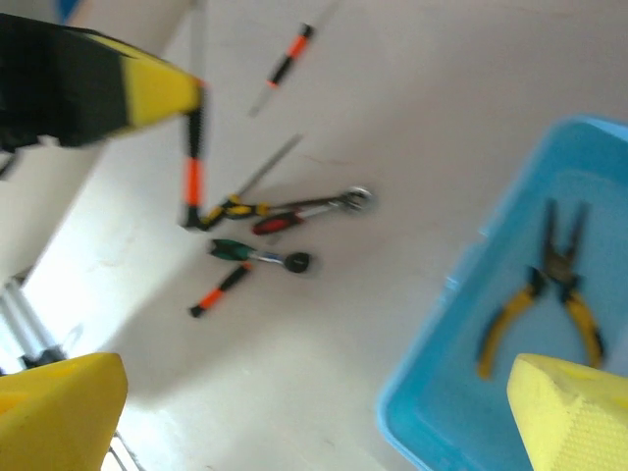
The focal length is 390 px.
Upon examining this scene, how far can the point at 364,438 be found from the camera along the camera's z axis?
337 mm

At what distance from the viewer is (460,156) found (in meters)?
0.375

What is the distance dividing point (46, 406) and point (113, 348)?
518mm

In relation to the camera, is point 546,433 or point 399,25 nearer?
point 546,433

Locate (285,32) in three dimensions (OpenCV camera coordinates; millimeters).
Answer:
(-39, -293, 554)

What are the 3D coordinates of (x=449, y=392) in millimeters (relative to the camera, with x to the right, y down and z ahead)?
(113, 129, 313)

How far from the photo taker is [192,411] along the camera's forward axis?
42.9 cm

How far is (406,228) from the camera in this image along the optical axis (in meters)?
0.378

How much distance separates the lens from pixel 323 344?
38.1cm

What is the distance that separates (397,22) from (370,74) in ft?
0.246

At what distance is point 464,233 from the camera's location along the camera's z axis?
0.351m

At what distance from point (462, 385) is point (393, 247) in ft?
0.444

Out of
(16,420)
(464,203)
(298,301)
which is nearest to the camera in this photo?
(16,420)

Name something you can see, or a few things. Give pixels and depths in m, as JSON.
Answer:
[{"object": "red-handled screwdriver", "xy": [276, 224], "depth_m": 0.434}, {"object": "small orange-and-black screwdriver", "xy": [221, 290], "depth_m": 0.448}, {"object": "silver ratchet wrench", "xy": [328, 206], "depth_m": 0.413}]

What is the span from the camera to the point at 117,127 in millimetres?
214

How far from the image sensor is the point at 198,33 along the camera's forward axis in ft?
2.168

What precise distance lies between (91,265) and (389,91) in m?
0.509

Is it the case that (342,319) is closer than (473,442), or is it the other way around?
(473,442)
